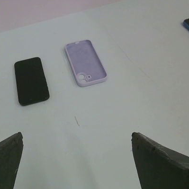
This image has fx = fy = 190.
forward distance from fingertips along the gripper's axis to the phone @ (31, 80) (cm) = 27
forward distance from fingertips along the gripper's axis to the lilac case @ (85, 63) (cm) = 32
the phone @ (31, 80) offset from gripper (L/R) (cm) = left: 11
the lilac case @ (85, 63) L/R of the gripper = right
